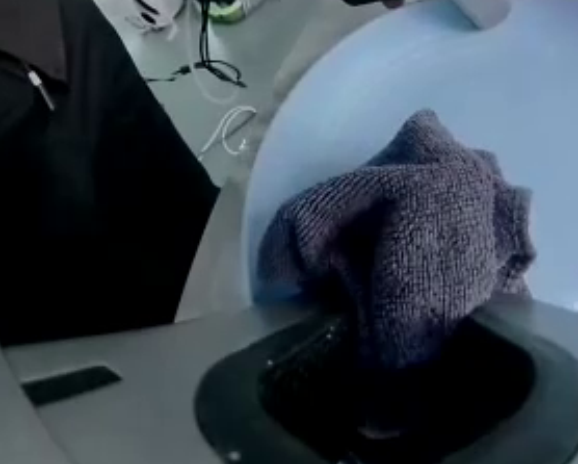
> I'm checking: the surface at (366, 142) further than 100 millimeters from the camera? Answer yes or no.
yes
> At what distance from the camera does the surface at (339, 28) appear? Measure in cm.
19.1 centimeters
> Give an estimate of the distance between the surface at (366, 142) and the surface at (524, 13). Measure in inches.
4.2 inches
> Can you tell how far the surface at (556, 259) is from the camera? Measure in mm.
92 millimeters
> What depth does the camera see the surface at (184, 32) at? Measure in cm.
156.6 centimeters
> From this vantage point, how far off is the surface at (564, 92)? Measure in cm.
8.7 centimeters
